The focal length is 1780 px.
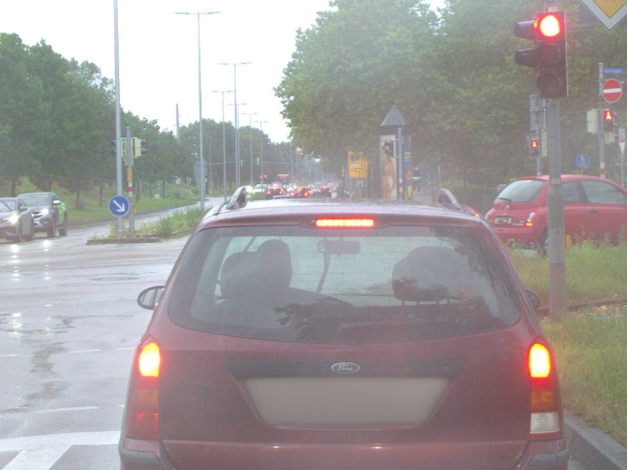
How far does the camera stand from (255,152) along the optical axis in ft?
20.0

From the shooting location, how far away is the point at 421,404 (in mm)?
6060

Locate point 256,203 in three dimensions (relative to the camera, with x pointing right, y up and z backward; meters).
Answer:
(-0.20, 0.11, -6.14)

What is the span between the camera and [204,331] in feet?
20.1

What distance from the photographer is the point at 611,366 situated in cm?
1218

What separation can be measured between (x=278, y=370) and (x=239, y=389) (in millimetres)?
148

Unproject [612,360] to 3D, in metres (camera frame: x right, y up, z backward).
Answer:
(2.06, -0.86, -12.27)

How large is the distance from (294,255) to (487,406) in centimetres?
83

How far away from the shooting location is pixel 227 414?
6.14 meters

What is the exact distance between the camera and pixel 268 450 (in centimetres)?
605

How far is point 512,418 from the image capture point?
6.11 meters

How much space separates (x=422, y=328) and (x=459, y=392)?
0.25 meters

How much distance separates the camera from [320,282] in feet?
20.2

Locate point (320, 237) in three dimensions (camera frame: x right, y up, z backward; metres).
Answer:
(0.02, -0.01, -6.24)

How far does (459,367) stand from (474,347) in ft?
0.27

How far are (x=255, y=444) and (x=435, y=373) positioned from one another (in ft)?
2.16

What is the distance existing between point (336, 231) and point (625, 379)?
224 inches

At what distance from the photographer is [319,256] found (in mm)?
6106
